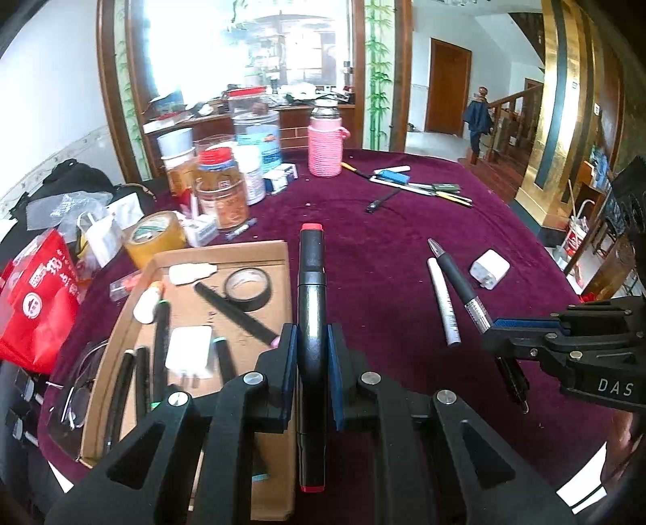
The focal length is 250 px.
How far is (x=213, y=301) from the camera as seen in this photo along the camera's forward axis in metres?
0.28

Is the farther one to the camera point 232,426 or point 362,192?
point 362,192

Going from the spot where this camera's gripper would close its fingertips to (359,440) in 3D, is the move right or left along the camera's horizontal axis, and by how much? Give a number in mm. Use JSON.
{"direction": "right", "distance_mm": 45}

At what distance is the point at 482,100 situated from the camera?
2.06 meters

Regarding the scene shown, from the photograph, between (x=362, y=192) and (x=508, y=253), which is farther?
(x=362, y=192)

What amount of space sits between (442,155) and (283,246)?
3769 millimetres

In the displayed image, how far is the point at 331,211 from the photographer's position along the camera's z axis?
1.491 ft

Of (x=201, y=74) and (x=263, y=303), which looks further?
(x=201, y=74)

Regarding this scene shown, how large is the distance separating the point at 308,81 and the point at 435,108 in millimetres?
4029

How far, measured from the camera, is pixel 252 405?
0.233 feet

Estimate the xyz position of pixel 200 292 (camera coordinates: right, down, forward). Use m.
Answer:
(-0.139, 0.034, 0.291)

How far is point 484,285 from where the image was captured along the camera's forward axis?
0.30m

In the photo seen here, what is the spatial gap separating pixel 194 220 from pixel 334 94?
1098mm

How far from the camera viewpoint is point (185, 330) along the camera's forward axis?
0.756 feet

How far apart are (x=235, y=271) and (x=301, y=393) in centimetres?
25.3

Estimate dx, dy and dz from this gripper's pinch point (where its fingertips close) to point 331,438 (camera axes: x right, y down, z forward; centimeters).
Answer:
(1.9, 12.0, 5.3)

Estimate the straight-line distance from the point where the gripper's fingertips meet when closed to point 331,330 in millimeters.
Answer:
21

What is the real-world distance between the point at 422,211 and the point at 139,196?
1.23 meters

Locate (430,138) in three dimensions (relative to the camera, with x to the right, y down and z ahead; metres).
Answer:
(2.202, -2.331, 3.773)

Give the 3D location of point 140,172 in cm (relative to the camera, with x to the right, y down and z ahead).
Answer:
(-119.7, -65.4, 136.7)

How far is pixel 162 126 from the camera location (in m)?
1.05

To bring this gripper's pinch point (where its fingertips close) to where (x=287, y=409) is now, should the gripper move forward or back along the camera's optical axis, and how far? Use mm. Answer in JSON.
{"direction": "back", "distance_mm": 58}

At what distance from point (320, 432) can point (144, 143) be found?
1663 millimetres

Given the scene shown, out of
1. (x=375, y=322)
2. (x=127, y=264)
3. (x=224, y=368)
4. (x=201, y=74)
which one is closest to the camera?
(x=224, y=368)

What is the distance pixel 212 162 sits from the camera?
34.1cm

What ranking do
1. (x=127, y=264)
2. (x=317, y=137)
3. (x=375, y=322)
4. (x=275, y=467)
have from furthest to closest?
(x=317, y=137), (x=127, y=264), (x=375, y=322), (x=275, y=467)

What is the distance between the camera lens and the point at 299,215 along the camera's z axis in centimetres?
44.6
